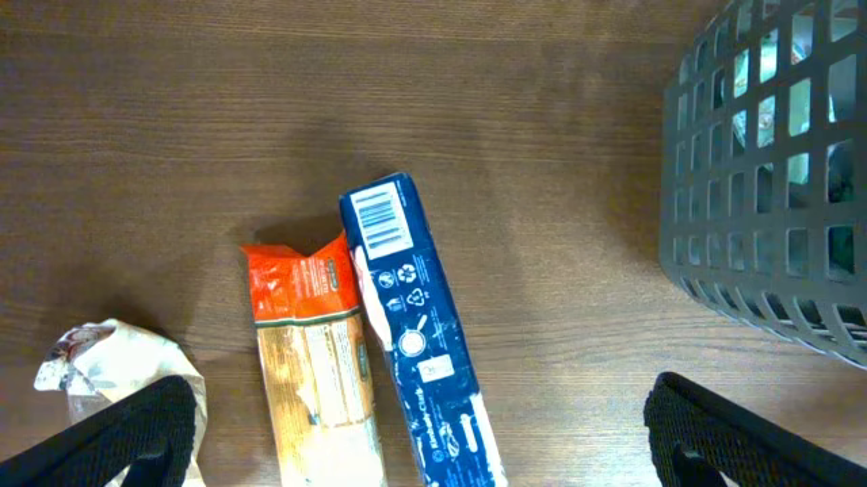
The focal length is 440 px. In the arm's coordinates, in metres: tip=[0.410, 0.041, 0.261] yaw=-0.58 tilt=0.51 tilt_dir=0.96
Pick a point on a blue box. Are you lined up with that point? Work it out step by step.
Blue box: at (413, 318)
Where the gripper would land: (426, 310)
Gap right in the picture ≈ -0.009 m
Gap up in the picture ≈ -0.006 m
Picture right, in the arm's axes = (cos(yaw), sin(yaw)) = (cos(-0.58), sin(-0.58)) = (0.836, -0.548)
Picture up, in the arm's axes = (-sin(yaw), cos(yaw)) = (0.548, 0.836)
Move = gap right × picture right + gap up × picture up = -0.009 × (0.836, -0.548) + (-0.006) × (0.548, 0.836) = (-0.011, 0.000) m
Target = tip + move = (0.410, 0.041) + (-0.011, 0.000) = (0.399, 0.041) m
Length of the move = √((-0.011)² + 0.000²) = 0.011 m
Lined up (within 0.02 m)? 0.011 < 0.02, so yes
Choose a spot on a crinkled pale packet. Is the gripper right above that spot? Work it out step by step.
Crinkled pale packet: at (110, 357)
Where the gripper would land: (426, 310)
Gap right in the picture ≈ -0.218 m
Gap up in the picture ≈ -0.038 m
Picture right, in the arm's axes = (cos(yaw), sin(yaw)) = (cos(-0.58), sin(-0.58)) = (0.836, -0.548)
Picture up, in the arm's axes = (-sin(yaw), cos(yaw)) = (0.548, 0.836)
Move = gap right × picture right + gap up × picture up = -0.218 × (0.836, -0.548) + (-0.038) × (0.548, 0.836) = (-0.203, 0.088) m
Target = tip + move = (0.410, 0.041) + (-0.203, 0.088) = (0.207, 0.129) m
Length of the move = √((-0.203)² + 0.088²) = 0.221 m
Lined up (within 0.02 m)? 0.221 ≥ 0.02, so no
